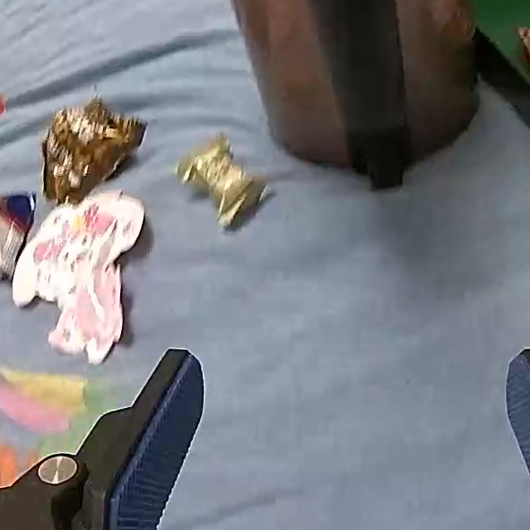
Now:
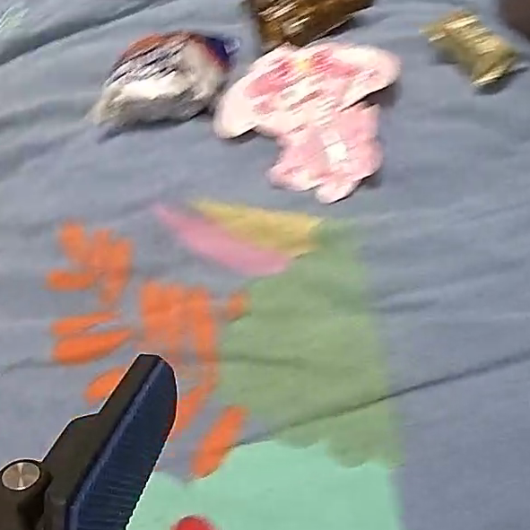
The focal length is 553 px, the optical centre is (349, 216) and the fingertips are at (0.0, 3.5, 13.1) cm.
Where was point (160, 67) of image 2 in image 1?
out of view
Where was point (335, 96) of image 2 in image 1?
[97, 255]
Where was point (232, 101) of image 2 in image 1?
[23, 267]
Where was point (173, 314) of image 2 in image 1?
out of view
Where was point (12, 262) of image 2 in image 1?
out of view
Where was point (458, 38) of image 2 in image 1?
[205, 174]
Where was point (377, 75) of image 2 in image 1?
[129, 229]
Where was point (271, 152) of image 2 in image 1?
[53, 315]
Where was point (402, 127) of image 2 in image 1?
[153, 280]
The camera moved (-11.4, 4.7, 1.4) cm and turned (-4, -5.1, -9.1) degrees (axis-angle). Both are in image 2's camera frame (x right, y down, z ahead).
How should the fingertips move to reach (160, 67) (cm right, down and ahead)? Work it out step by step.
In image 1: out of view, so can't triangulate
Depth by eye ≈ 32.0 cm
Right of the camera ≈ -11.7 cm
Down from the camera ≈ -9.2 cm
From the fingertips = (right, down, depth) - fingertips = (-11.7, -9.2, 32.0) - (0.0, 3.5, 13.1) = (-11.7, -12.7, 18.9) cm
Between the fingers? no
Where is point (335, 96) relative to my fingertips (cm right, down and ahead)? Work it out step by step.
In image 1: (97, 255)
Lens distortion: too large to triangulate
Depth by eye ≈ 30.2 cm
Right of the camera ≈ -0.8 cm
Down from the camera ≈ -6.7 cm
From the fingertips = (right, down, depth) - fingertips = (-0.8, -6.7, 30.2) - (0.0, 3.5, 13.1) = (-0.8, -10.2, 17.1) cm
Between the fingers? no
